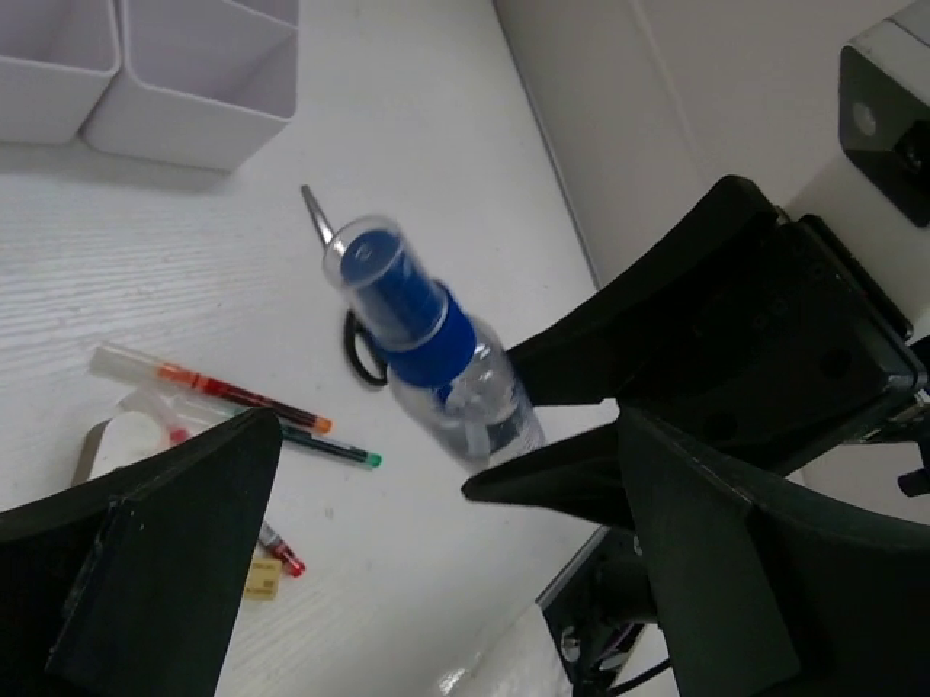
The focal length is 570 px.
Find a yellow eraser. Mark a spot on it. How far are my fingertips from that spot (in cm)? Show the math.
Where the fingertips would meet: pixel (446, 418), depth ≈ 14.9 cm
Yellow eraser: pixel (263, 580), depth ≈ 31.3 cm
Ahead = object depth − fingertip depth = 31.3 − 14.9 = 16.4 cm
Right of the fingertips ≈ -10.8 cm
Down from the fingertips ≈ 10.8 cm
Straight-line distance = √(ahead² + right² + down²) = √(16.4² + (-10.8)² + 10.8²) = 22.4 cm
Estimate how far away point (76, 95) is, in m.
0.27
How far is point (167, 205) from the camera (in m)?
0.34
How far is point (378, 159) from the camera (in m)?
0.49
